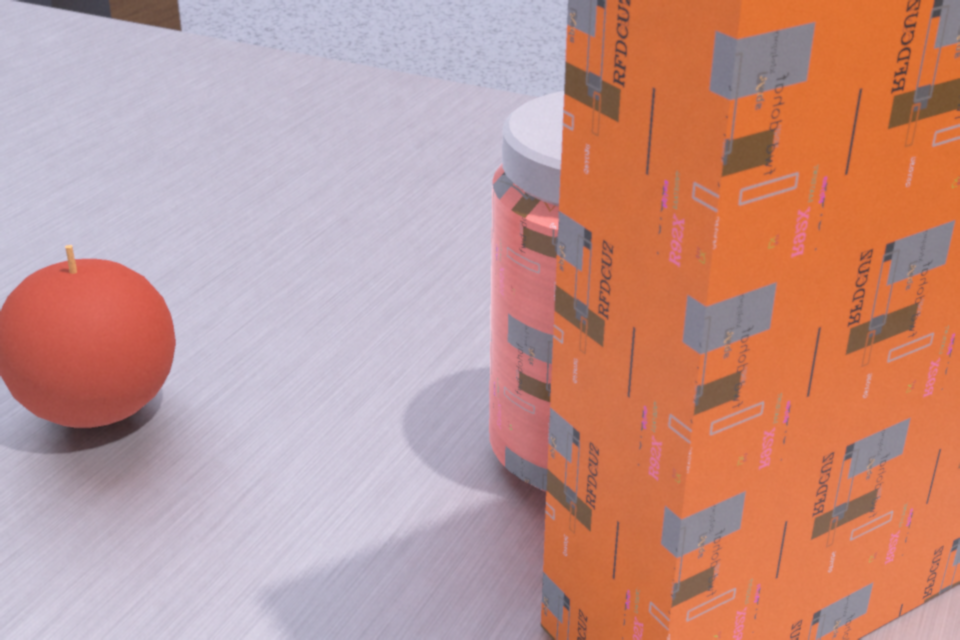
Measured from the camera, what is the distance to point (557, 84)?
2928mm

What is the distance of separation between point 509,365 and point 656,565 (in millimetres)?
115

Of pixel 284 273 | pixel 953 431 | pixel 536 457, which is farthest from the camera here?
pixel 284 273

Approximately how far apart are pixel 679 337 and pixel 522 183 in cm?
11.6

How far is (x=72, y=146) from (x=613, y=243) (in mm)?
475

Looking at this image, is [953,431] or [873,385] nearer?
[873,385]

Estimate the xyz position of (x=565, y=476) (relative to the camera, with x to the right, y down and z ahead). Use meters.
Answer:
(0.023, 0.042, 0.337)

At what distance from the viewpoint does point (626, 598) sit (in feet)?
1.073

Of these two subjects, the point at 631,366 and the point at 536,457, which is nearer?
the point at 631,366

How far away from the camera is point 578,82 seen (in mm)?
282

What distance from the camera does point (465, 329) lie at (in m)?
0.522

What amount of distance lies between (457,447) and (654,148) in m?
0.209

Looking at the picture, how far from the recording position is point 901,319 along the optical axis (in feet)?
1.009

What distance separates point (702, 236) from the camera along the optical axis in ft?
0.852

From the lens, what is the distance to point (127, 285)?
1.454 ft

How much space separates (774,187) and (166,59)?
0.619 meters

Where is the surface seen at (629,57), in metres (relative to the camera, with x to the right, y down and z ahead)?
(0.032, -0.055, 0.264)

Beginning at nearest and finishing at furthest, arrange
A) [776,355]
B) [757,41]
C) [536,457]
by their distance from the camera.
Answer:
1. [757,41]
2. [776,355]
3. [536,457]

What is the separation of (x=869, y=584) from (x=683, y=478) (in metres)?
0.104

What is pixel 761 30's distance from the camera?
0.237 metres

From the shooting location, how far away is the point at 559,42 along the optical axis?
3.186 m

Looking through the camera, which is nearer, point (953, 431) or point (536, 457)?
point (953, 431)

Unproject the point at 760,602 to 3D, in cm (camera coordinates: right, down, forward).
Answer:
(7.4, 7.5, 33.2)
